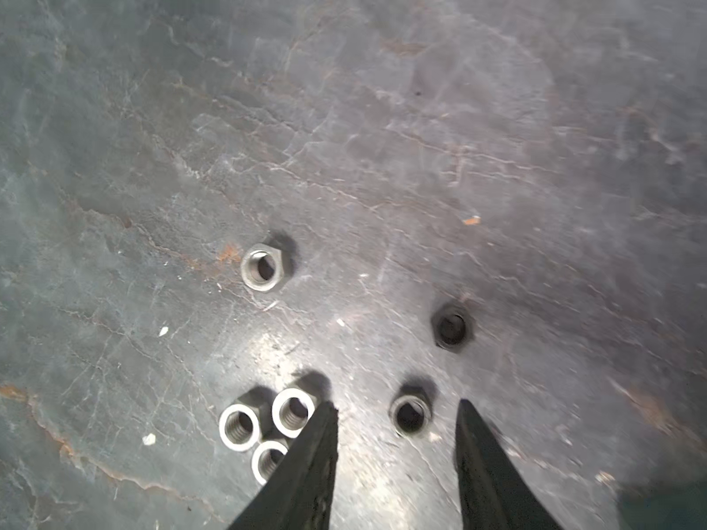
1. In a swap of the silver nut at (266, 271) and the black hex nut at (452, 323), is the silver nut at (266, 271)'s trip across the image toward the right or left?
right
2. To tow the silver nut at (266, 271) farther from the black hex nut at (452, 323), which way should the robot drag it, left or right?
left
